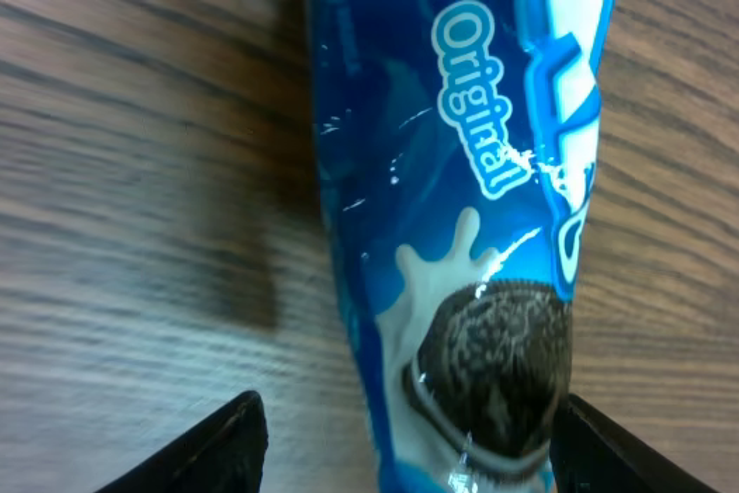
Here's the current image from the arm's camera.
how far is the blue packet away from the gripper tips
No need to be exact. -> 64 millimeters
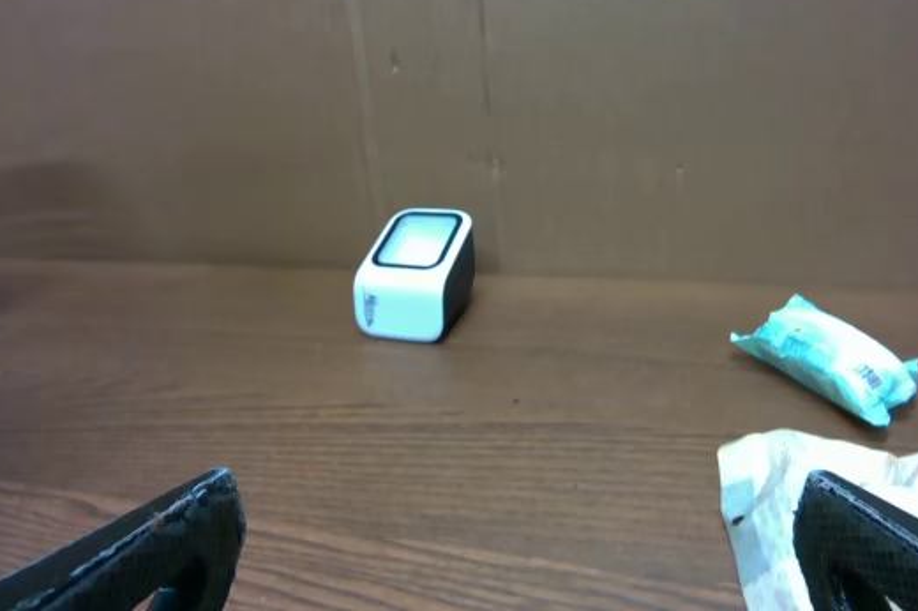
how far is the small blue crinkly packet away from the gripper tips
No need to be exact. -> 373 millimeters
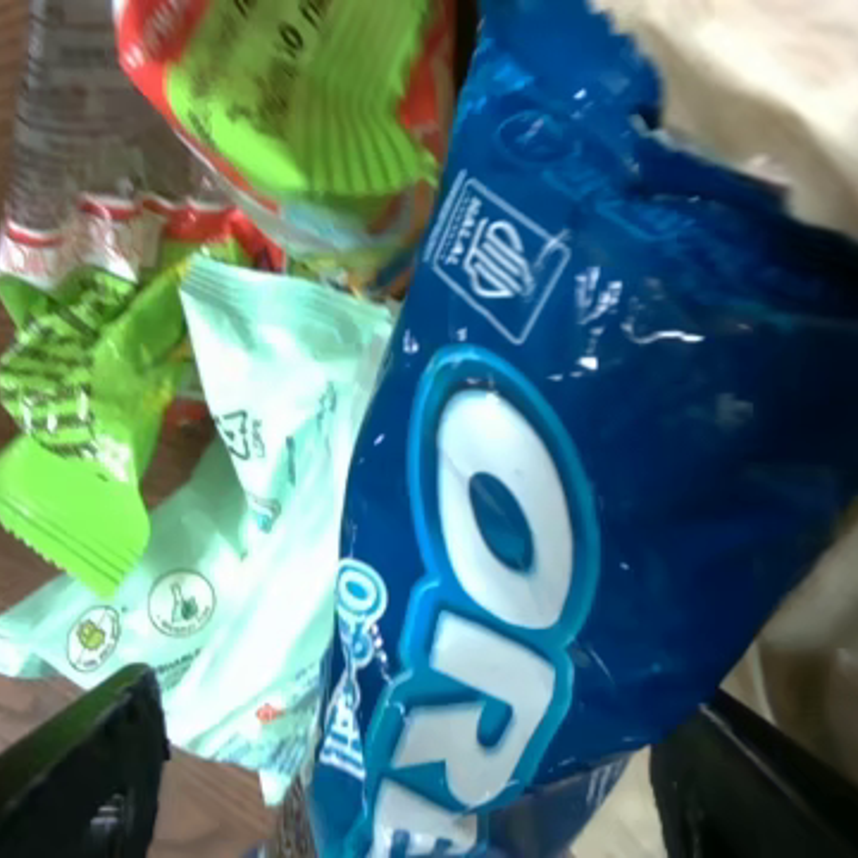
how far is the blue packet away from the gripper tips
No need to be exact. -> 55 millimeters
